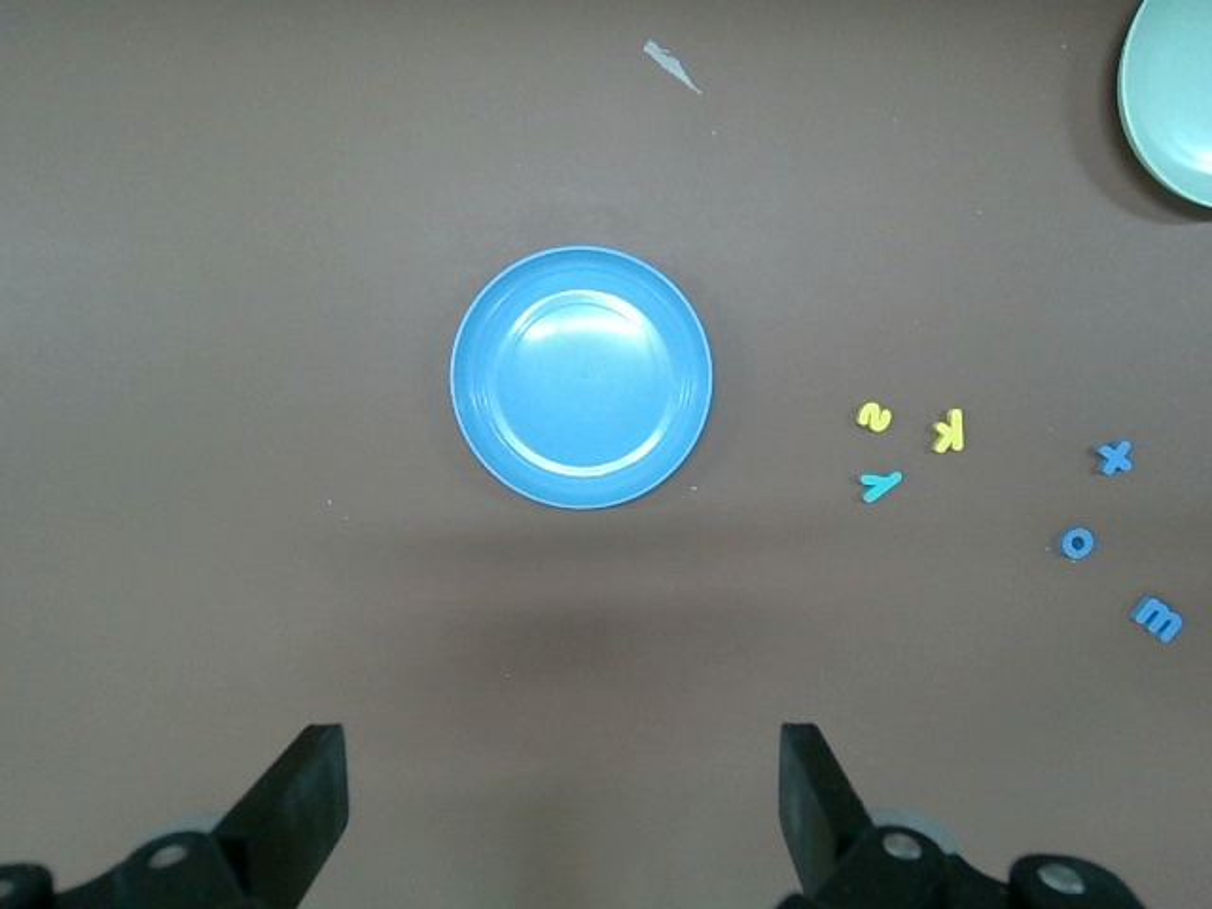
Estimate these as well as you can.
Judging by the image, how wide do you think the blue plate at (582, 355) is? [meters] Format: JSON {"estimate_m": 0.196}
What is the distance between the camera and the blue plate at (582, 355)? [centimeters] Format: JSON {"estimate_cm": 56.4}
